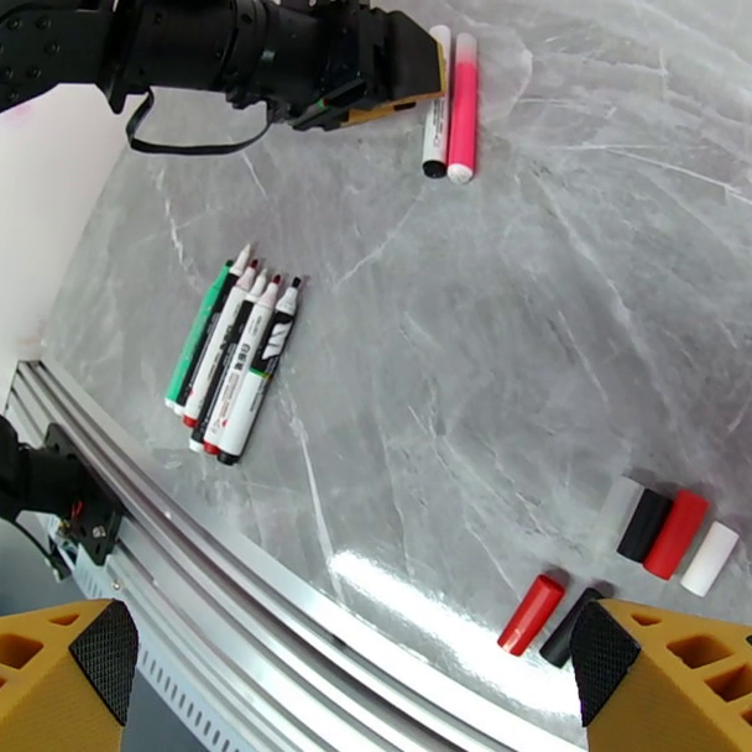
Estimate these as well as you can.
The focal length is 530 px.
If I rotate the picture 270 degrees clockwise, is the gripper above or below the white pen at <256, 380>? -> above
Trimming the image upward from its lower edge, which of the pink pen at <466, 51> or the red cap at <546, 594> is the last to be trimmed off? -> the pink pen
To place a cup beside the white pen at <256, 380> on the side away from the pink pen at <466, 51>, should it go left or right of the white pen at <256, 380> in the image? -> left
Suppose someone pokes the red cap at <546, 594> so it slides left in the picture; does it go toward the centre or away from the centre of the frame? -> toward the centre
